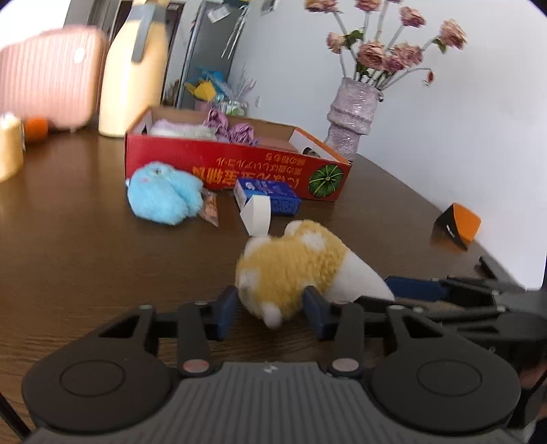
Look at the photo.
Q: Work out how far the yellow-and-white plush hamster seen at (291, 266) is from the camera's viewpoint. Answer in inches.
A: Its depth is about 6.4 inches.
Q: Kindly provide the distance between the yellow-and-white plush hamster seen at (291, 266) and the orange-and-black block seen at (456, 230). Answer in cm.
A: Around 51.8 centimetres, point to point.
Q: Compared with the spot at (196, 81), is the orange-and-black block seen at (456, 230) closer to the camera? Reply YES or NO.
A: YES
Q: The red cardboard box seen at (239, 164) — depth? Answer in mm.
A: The camera is 325 millimetres from the red cardboard box seen at (239, 164).
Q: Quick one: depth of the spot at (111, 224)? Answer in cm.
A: That's 22.5 centimetres.
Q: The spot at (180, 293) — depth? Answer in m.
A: 0.187 metres.
